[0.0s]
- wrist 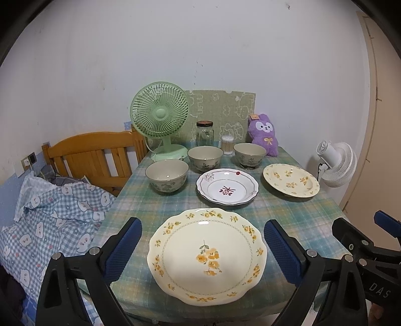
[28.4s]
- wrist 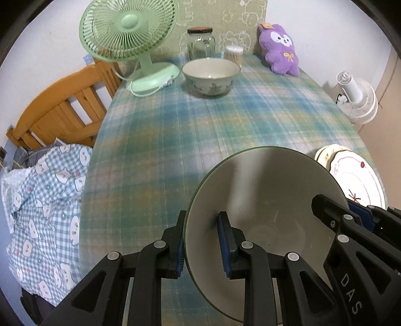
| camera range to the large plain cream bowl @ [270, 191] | 12.4 centimetres |
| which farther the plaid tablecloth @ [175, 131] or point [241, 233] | the plaid tablecloth @ [175, 131] |
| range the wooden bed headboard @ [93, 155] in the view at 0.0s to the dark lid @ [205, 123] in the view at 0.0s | 70.9 centimetres |
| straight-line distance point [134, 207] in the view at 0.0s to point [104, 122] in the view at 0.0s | 61.1 centimetres |
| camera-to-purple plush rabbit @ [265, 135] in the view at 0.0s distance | 64.4 centimetres |
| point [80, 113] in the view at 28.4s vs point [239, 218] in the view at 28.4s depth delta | 39.1 centimetres |
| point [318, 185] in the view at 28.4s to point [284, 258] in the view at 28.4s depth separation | 3.5 centimetres |
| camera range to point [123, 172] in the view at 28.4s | 23.8 centimetres |
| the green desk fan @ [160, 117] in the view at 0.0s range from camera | 48.5 centimetres |
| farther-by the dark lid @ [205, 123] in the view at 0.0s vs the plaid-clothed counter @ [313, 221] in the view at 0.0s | 29.3 centimetres |
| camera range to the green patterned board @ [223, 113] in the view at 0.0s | 71.3 centimetres |
